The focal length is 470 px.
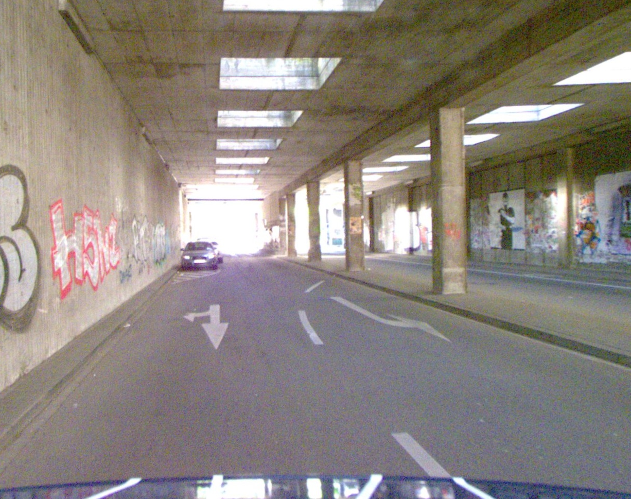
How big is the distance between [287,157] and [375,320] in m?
11.8

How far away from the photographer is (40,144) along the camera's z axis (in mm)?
5255

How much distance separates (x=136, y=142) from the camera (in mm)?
12485

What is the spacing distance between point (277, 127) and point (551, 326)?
936 cm

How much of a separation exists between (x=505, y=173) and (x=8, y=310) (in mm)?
22957

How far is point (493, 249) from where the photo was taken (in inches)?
977

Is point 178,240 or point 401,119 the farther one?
point 178,240

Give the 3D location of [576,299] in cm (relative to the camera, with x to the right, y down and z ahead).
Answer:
(578, 115, 1246)

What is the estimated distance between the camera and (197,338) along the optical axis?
7.54 m

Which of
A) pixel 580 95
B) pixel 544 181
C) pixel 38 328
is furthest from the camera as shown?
pixel 544 181

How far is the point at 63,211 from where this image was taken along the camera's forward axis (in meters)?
6.07

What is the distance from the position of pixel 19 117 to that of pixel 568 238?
64.1 ft

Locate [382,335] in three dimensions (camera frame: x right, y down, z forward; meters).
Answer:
(0.95, 1.38, 7.97)

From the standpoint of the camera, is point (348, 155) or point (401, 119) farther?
point (348, 155)

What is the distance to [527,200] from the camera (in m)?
22.4

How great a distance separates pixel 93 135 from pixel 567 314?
31.1 ft

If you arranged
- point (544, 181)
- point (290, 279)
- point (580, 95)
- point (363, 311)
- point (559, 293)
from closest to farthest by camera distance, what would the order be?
point (363, 311) → point (580, 95) → point (559, 293) → point (290, 279) → point (544, 181)

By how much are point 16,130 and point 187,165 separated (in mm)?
16887

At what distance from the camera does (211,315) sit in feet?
32.3

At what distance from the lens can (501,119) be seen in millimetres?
16007

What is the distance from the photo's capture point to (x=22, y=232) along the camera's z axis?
183 inches

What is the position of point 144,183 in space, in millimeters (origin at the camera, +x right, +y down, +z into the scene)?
(-5395, -2057, 13744)

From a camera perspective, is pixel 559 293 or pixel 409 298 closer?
pixel 409 298
